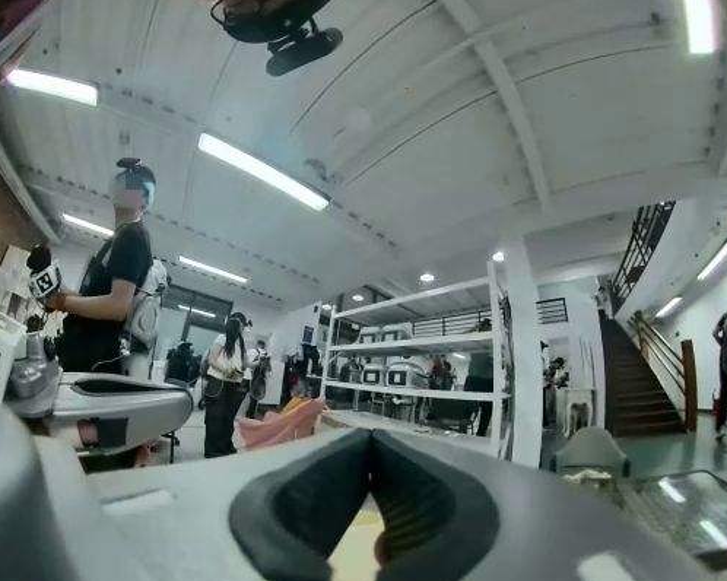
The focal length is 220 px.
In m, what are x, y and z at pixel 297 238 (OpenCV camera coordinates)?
(-0.963, -0.763, 3.133)

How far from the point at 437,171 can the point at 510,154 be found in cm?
68.3

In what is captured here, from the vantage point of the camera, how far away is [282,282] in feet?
14.851

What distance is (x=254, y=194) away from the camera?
7.757ft

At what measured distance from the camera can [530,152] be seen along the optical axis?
134.2 cm

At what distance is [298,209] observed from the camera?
2581 millimetres

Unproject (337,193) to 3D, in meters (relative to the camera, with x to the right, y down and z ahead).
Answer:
(-0.279, -1.058, 2.319)

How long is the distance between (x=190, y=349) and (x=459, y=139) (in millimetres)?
3499

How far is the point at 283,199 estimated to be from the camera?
2426 millimetres

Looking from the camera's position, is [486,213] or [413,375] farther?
[486,213]

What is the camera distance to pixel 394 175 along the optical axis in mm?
2044

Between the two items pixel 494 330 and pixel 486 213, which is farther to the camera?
pixel 486 213

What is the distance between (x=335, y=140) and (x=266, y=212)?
1.354 metres

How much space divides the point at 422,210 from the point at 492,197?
779mm

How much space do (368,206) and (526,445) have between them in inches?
109.44

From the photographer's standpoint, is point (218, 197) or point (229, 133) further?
point (218, 197)

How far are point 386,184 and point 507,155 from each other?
1.172 meters

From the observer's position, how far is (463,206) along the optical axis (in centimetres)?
226.1

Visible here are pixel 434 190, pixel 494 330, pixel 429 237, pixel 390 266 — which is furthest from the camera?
pixel 390 266

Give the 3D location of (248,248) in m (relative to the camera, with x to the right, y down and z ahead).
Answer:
(-1.879, -0.713, 3.413)

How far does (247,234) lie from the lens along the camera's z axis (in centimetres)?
305.8

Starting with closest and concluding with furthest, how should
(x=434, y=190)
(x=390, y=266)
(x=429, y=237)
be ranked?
(x=434, y=190) < (x=429, y=237) < (x=390, y=266)

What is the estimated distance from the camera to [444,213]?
241.5 cm
